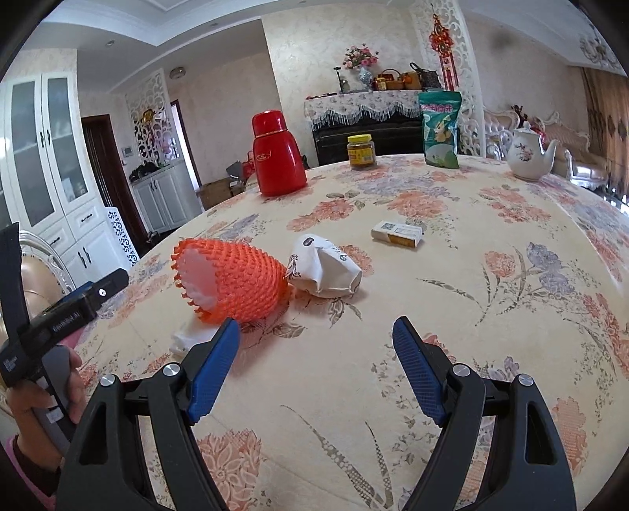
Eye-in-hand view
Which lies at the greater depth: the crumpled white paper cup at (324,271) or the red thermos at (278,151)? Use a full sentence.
When the crumpled white paper cup at (324,271) and the red thermos at (278,151) are compared by camera distance, the farther is the red thermos.

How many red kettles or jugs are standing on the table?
Just one

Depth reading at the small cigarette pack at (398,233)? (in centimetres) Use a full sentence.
From the viewpoint of this photo, the small cigarette pack at (398,233) is 31 cm away.

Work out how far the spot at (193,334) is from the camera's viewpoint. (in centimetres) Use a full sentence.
From the viewpoint of this photo, the spot at (193,334) is 20 cm away.

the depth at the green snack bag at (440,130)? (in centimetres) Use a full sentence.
In camera coordinates, the green snack bag at (440,130) has a depth of 57 cm.

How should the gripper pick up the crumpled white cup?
Close the jaws gently around its sides so it isn't crushed any further.

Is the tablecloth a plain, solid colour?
No, it has a floral pattern.

